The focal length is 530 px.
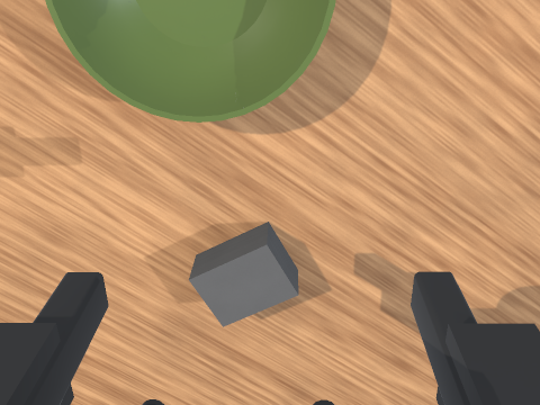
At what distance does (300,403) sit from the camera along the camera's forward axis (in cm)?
39.4

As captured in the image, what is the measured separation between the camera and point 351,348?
368 mm

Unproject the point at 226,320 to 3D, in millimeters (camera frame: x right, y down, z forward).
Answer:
(-27, 73, 326)

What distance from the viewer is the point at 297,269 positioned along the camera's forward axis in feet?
1.113

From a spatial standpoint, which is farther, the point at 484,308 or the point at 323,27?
the point at 484,308

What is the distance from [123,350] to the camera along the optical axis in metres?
0.376

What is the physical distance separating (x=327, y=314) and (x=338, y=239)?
59mm

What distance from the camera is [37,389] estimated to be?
0.430 ft

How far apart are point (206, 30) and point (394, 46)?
0.099 meters

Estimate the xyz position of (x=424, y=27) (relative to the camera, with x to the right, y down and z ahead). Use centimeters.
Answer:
(8.0, -9.1, 27.1)

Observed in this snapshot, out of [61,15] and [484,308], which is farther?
[484,308]

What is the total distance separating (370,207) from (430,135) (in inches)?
2.17

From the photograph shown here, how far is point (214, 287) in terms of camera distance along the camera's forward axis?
1.033 feet

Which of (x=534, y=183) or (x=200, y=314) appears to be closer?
(x=534, y=183)

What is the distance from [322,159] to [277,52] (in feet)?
0.236

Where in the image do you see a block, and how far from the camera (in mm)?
[244, 275], 310 mm

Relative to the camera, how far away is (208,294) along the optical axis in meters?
0.317

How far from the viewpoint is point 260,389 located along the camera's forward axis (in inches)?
15.30
